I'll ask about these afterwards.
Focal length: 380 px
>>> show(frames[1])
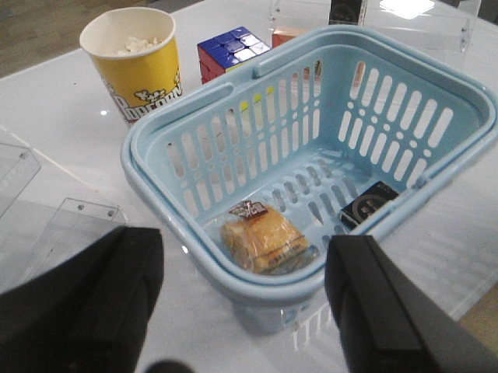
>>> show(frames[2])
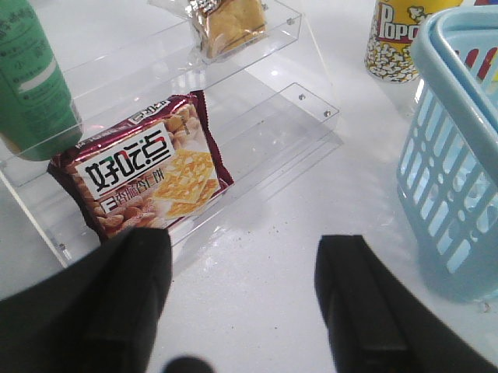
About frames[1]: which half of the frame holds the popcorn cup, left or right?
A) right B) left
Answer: B)
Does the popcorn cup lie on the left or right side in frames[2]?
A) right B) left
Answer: A)
